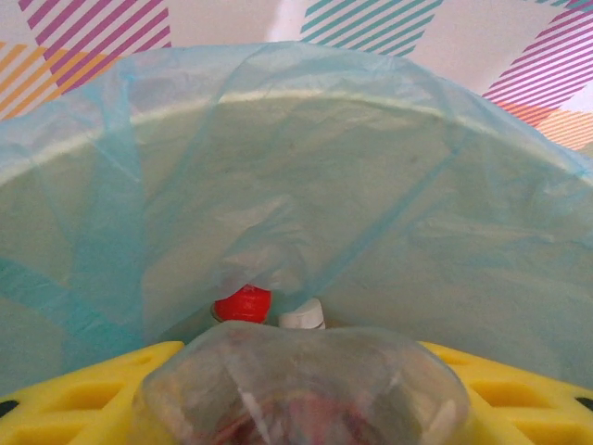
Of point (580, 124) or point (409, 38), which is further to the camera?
point (580, 124)

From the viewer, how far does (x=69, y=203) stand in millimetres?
82

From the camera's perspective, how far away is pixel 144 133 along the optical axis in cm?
8.1

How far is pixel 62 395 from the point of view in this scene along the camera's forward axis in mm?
66

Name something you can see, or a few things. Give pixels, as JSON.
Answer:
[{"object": "clear bottle", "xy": [298, 356]}, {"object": "bin", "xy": [371, 185]}]

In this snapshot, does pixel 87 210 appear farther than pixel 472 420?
Yes

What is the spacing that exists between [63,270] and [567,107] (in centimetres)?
42.5

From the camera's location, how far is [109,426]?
0.06 metres

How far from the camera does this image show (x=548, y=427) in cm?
5.7

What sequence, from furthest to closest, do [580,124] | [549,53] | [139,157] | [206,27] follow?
[580,124]
[549,53]
[206,27]
[139,157]

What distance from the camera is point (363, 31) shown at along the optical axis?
0.834ft

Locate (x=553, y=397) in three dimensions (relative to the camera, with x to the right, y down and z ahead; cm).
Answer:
(4.6, 3.0, 6.3)

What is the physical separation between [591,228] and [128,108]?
0.442 ft

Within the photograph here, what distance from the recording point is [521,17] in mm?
252

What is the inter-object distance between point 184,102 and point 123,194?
0.03 meters

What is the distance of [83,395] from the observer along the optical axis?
7.0cm

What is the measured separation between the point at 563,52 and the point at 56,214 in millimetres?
360

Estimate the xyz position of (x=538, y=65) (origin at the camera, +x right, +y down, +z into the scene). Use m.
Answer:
(0.202, -0.129, 0.294)
